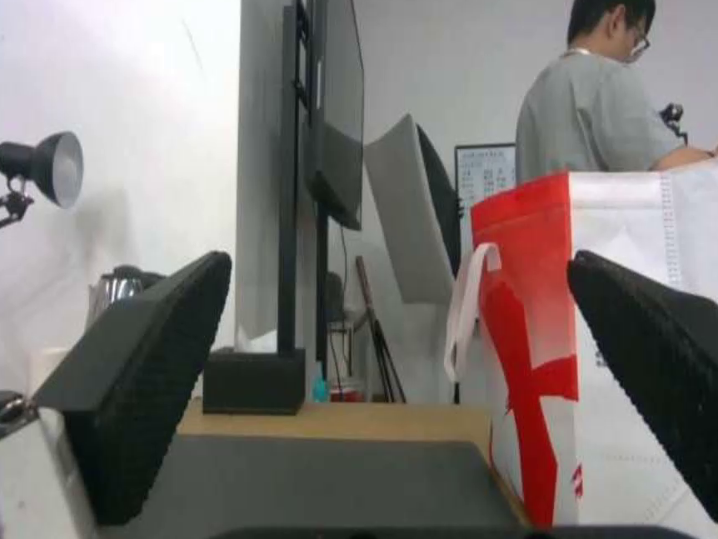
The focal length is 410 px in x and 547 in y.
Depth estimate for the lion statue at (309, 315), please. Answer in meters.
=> I don't see any lion statue in this image.
